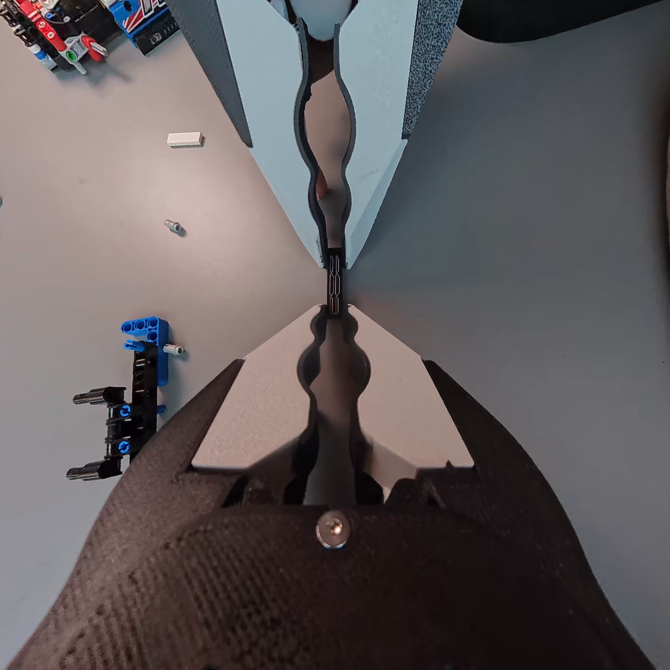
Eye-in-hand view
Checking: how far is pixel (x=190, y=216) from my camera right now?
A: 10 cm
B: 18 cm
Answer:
B
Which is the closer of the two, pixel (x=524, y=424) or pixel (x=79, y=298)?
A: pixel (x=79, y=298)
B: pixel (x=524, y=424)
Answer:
B
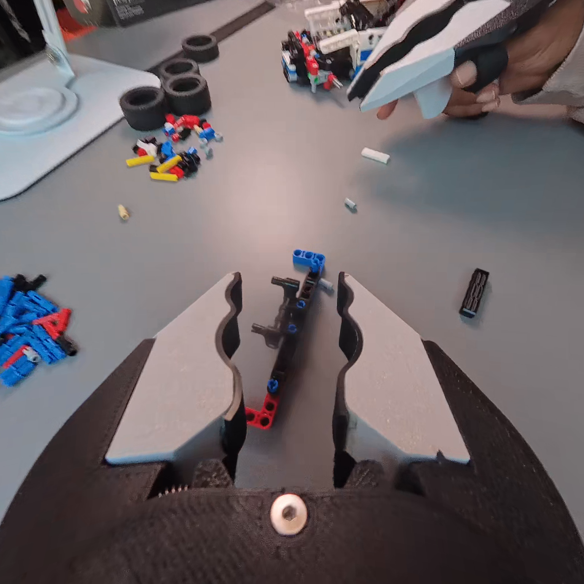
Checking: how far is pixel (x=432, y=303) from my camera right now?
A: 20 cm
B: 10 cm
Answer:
A
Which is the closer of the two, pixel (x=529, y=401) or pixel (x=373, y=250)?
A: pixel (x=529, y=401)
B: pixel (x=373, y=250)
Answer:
A
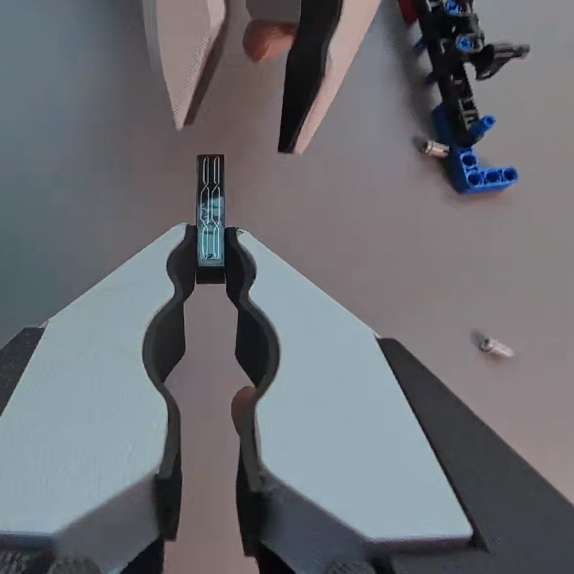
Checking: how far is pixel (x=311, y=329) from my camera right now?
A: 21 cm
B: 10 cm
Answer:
B
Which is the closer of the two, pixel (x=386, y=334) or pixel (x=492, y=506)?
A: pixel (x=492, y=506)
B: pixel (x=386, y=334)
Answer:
A
